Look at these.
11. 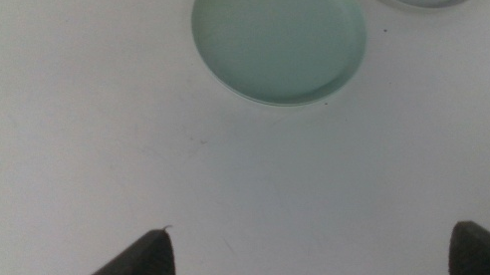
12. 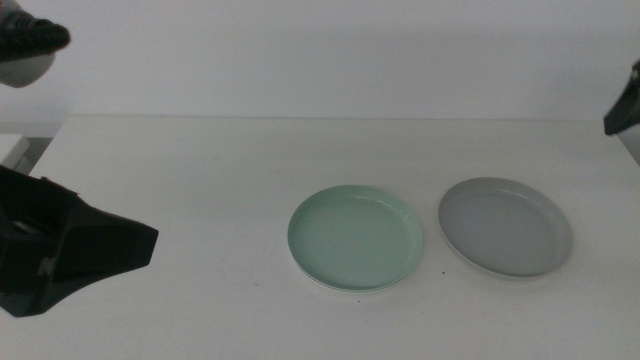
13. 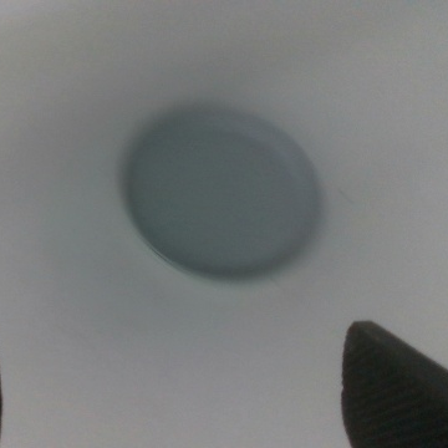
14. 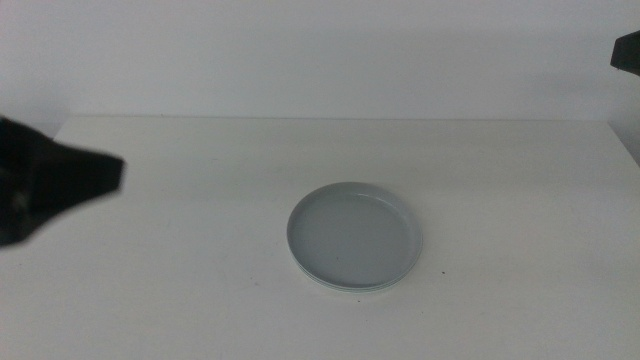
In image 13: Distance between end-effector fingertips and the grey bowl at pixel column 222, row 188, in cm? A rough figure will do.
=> 42 cm
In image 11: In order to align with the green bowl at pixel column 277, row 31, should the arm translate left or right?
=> Left
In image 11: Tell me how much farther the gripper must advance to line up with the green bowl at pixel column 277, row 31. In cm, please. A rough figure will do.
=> 40 cm
